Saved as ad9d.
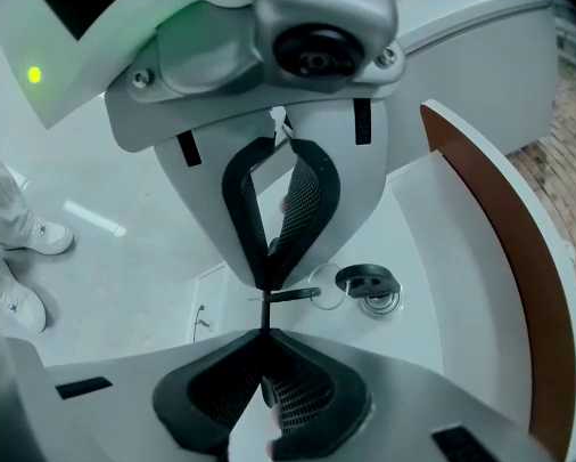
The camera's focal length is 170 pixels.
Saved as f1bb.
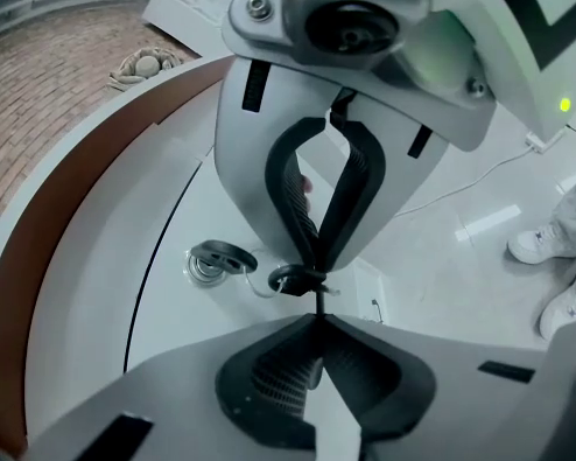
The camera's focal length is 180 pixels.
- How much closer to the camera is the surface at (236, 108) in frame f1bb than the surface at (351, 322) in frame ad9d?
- 10.4 cm.
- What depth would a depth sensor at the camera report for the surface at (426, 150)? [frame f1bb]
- 6.9 cm.
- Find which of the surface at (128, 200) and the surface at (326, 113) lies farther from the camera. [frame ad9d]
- The surface at (128, 200).
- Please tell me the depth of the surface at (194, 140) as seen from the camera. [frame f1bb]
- 21.9 cm.
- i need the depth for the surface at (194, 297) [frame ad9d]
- 46.4 cm.
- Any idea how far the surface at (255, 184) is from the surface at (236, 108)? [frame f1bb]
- 3.7 cm.
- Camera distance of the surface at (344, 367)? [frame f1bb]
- 6.8 cm.
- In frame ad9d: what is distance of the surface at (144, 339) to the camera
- 33.5 cm.
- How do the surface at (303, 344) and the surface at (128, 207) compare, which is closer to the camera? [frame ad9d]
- The surface at (303, 344).
